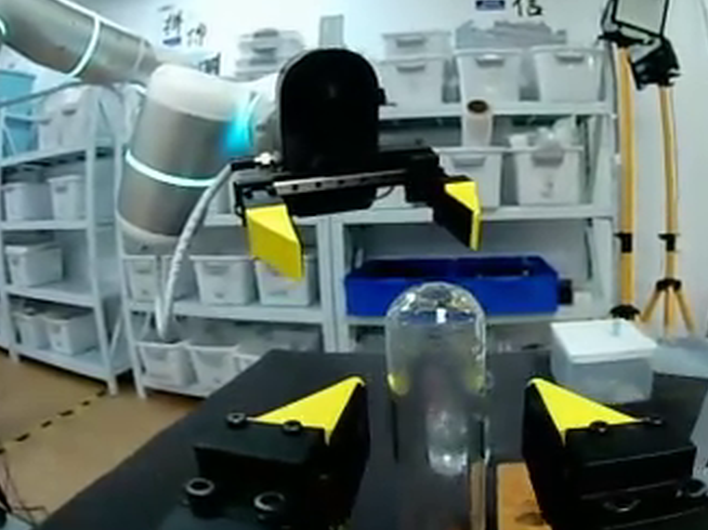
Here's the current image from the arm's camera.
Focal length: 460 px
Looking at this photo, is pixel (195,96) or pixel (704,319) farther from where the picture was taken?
pixel (704,319)
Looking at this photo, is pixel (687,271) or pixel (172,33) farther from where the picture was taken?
pixel (172,33)
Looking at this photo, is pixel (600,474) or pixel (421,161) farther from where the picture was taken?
pixel (421,161)
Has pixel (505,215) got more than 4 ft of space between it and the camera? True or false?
true
